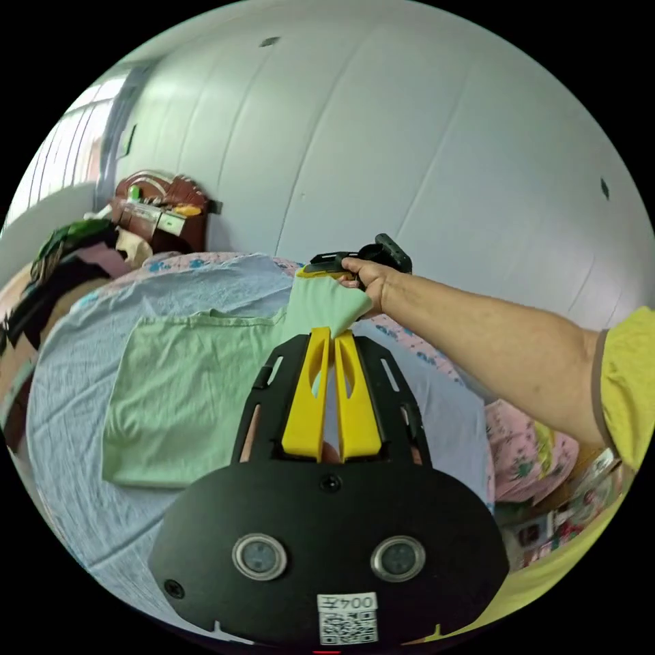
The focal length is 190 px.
The spot at pixel (192, 342) is at a depth of 35.8cm.
Comparing how far the spot at pixel (418, 270) and the spot at pixel (217, 357) are from the camera, the nearer is the spot at pixel (217, 357).
The estimated depth of the spot at pixel (313, 419) from the camera is 7.0cm.
